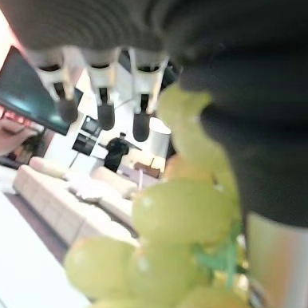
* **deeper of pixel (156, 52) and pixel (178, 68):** Pixel (156, 52).
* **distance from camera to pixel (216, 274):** 82 mm.
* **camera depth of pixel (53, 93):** 146 mm.
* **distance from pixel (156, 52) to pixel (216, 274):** 85 mm.
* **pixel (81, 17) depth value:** 73 mm.
